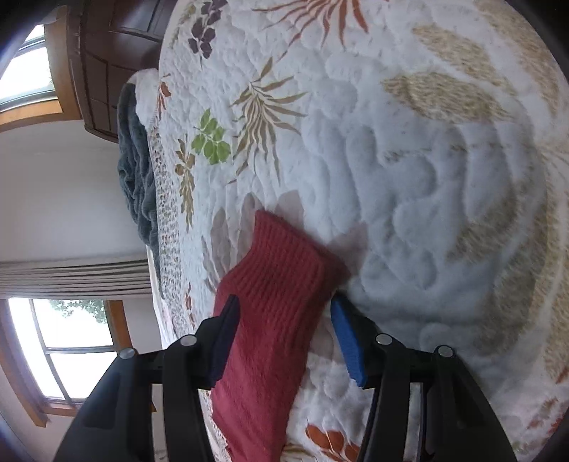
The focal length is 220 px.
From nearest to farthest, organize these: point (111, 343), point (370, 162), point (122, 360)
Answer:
point (122, 360)
point (370, 162)
point (111, 343)

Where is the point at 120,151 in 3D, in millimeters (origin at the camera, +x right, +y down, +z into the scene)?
(-587, -328, 577)

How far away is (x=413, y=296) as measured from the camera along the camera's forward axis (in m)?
0.075

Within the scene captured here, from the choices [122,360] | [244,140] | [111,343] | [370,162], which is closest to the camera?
[122,360]

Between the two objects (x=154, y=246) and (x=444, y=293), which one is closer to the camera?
(x=444, y=293)

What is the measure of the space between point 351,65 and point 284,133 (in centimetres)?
5.7

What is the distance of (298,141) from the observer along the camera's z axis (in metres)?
0.110

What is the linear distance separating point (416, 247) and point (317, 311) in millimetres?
62

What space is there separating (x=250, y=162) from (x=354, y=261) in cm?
10.2

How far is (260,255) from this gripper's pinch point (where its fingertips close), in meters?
0.034

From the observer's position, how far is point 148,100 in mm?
433

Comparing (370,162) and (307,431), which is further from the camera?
(307,431)

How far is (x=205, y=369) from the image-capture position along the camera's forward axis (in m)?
0.062

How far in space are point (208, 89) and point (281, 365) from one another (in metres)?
0.253

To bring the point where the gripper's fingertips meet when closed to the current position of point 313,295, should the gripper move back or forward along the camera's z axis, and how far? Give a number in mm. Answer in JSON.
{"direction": "back", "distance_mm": 21}

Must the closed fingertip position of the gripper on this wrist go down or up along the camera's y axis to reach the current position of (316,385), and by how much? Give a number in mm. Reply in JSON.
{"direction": "down", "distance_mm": 52}

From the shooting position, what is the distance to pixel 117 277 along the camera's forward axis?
1.365m

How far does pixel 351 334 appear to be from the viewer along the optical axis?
0.254ft

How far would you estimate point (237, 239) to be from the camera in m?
0.169

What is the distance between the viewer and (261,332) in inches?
5.26

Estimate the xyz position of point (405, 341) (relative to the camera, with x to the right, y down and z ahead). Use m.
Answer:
(0.054, 0.044, 0.081)

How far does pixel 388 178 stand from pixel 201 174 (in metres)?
0.207

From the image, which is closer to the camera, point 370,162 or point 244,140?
point 370,162

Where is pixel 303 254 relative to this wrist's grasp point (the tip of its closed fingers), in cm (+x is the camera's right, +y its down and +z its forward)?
(0.9, -3.1, -1.7)

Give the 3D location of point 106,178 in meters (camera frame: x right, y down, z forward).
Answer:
(-1.487, -0.546, 1.338)

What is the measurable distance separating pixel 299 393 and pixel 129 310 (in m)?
2.025

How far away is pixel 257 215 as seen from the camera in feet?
0.467
